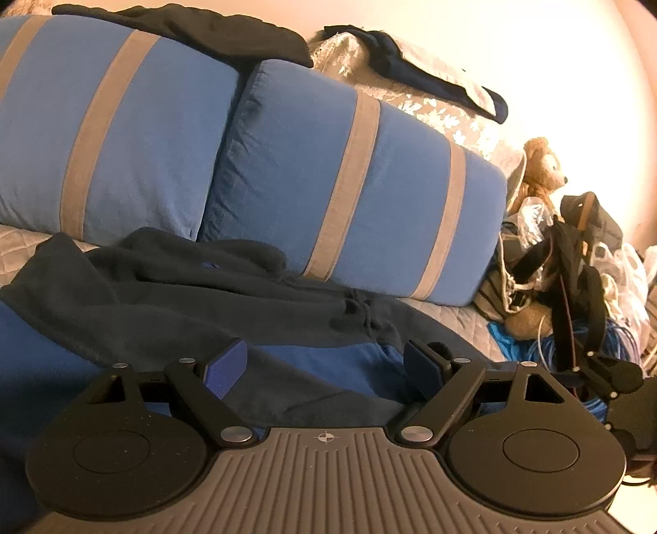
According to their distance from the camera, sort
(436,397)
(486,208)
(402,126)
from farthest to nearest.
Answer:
(486,208)
(402,126)
(436,397)

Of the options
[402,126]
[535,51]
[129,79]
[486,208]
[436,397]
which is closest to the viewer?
[436,397]

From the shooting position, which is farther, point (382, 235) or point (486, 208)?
point (486, 208)

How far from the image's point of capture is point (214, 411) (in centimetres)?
6.8

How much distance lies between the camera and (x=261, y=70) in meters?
0.363

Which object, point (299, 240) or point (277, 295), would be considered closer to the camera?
point (277, 295)

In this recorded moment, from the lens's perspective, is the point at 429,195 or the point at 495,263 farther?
the point at 495,263

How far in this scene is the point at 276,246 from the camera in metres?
0.430

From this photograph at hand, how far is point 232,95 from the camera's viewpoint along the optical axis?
1.239 ft

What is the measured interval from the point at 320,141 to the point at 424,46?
562 mm

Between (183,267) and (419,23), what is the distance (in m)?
0.834

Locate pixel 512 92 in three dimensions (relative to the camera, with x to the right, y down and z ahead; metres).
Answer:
(0.619, -0.607, 0.747)

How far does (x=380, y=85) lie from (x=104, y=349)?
1.983ft

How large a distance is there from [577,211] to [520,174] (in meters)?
0.449

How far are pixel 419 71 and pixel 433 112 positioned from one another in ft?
0.393

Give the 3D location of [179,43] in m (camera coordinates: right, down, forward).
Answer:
(-0.209, -0.326, 0.301)

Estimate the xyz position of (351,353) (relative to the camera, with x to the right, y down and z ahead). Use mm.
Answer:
(30, 98, 374)

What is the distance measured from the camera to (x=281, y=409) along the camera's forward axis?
23.4 cm

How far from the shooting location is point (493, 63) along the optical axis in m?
0.685

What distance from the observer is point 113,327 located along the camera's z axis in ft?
0.634

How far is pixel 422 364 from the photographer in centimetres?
11.2

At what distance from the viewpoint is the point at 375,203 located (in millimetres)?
459

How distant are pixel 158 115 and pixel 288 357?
34.2cm
